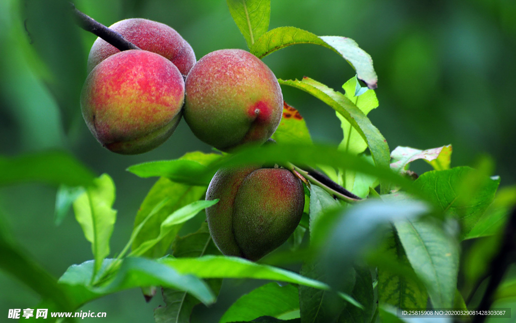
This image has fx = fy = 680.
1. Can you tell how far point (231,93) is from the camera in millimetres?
353mm
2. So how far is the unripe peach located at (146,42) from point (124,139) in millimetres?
69mm
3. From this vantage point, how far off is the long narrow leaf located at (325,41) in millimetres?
365mm
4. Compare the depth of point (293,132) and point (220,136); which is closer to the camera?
Point (220,136)
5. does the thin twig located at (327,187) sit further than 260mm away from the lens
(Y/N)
Y
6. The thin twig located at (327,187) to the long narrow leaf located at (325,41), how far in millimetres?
85mm
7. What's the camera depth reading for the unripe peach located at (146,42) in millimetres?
389mm
